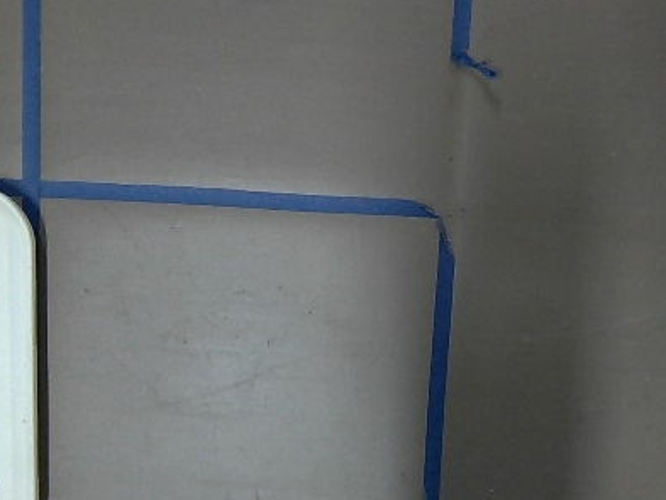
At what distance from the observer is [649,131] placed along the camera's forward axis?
436 millimetres

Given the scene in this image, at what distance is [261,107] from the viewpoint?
453 mm

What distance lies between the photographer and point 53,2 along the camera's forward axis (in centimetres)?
45.5

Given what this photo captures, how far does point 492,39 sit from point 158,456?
0.314 meters

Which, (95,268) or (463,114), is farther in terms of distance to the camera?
(95,268)

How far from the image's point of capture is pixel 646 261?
44.5cm

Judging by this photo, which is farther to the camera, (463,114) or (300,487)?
(300,487)

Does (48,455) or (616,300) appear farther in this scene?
(48,455)

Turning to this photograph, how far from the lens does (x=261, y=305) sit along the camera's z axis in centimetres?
46.8

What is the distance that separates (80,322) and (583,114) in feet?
1.037

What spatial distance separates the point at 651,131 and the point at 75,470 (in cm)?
39.5

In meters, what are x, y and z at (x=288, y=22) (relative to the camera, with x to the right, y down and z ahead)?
(-0.024, -0.127, 0.445)

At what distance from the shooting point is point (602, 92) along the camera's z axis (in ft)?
1.427

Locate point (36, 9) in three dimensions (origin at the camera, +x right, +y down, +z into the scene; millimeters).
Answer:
(-164, -134, 456)

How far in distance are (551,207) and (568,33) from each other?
9.9cm

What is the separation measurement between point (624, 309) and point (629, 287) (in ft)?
0.044

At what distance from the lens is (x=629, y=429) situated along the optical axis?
45.9 cm

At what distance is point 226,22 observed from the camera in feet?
1.471

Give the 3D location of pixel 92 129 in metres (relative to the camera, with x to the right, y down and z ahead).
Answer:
(-0.135, -0.068, 0.462)

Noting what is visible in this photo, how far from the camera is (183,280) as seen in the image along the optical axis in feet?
1.540
